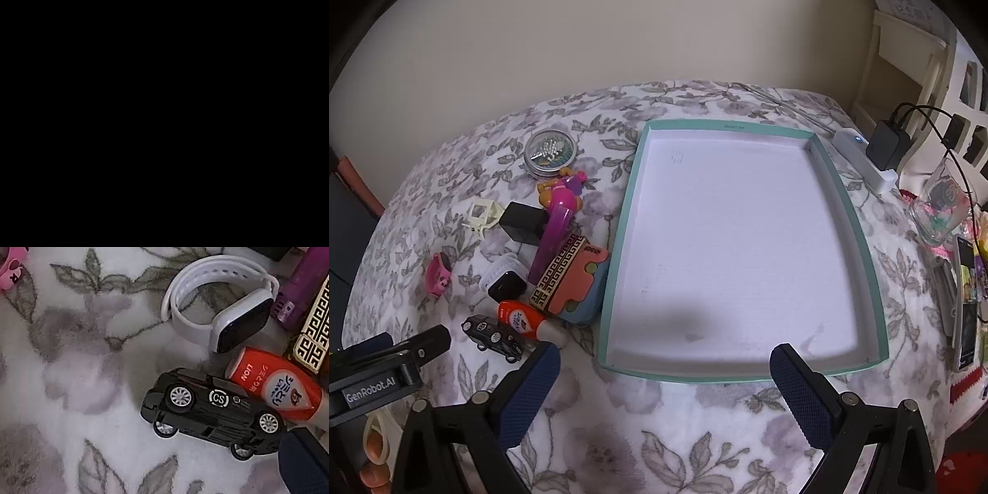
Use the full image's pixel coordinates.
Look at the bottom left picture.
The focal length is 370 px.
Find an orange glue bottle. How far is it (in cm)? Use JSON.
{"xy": [274, 386], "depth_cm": 17.3}
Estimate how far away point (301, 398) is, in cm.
17.1
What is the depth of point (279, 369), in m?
0.17
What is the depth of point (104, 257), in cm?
22.1
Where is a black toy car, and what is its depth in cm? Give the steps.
Pixel: (212, 421)
Opposite edges: (209, 442), (227, 380)
Size in pixels = sqrt((227 - 209)^2 + (442 - 380)^2) = 65 px
True size: about 3.1 cm
Distance = focal length * true size / size in pixels = 370 * 3.1 / 65 = 17.6 cm
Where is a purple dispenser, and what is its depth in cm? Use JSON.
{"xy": [317, 259], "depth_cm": 18.9}
